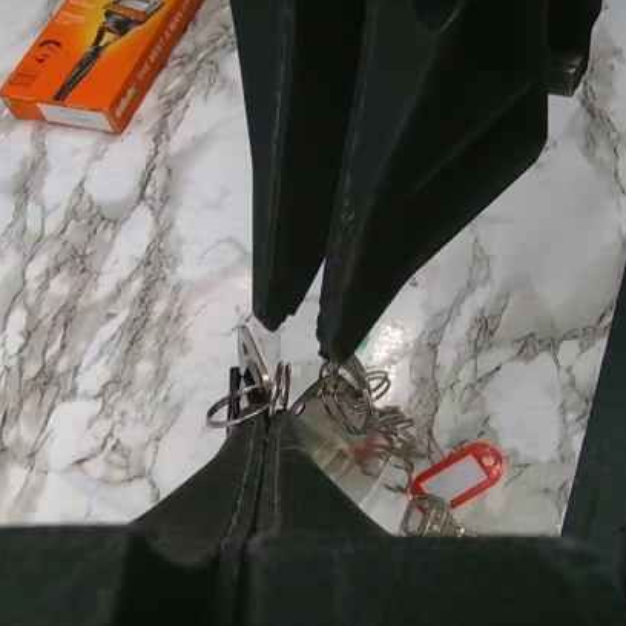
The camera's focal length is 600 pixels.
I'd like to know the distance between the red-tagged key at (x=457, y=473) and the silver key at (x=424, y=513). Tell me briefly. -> About 26 mm, straight-line.
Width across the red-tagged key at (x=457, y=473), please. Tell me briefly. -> 23 mm, roughly.
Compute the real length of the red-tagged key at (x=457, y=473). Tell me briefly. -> Around 42 mm, longest side.
